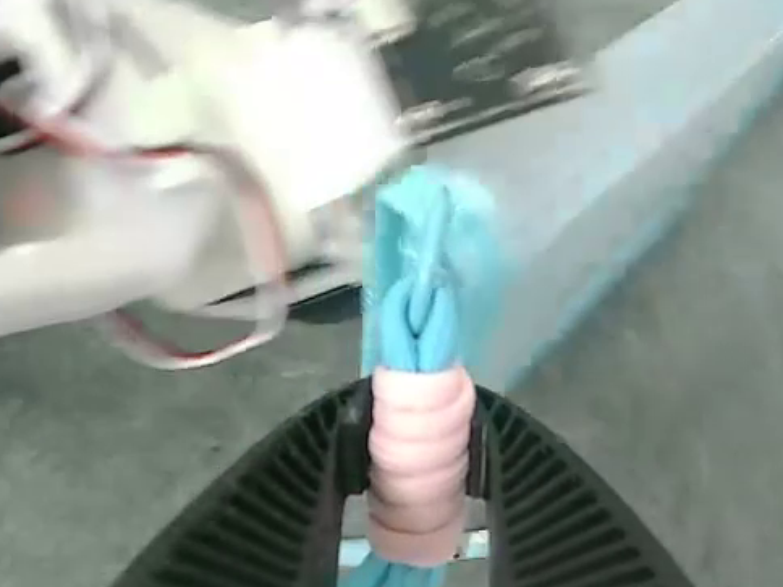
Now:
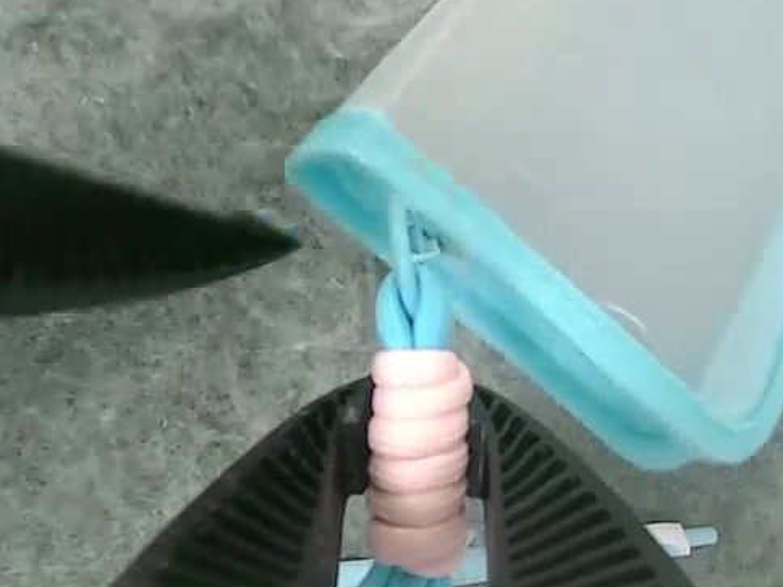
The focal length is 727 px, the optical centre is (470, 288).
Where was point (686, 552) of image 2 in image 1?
hidden
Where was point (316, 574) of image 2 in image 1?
on the gripper
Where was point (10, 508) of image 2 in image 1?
[51, 504]
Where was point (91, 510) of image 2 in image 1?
[114, 507]
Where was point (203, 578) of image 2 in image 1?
on the gripper
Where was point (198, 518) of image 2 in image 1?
on the gripper
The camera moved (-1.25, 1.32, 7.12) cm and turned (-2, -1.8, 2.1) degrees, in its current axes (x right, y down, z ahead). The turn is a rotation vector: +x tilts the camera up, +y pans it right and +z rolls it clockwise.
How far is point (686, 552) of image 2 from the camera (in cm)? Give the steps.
Same point in image 1: hidden, so can't triangulate
Depth by eye ≈ 24.5 cm
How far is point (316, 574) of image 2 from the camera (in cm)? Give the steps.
Same point in image 1: it moves with the camera, so can't triangulate
Depth by eye ≈ 9.1 cm
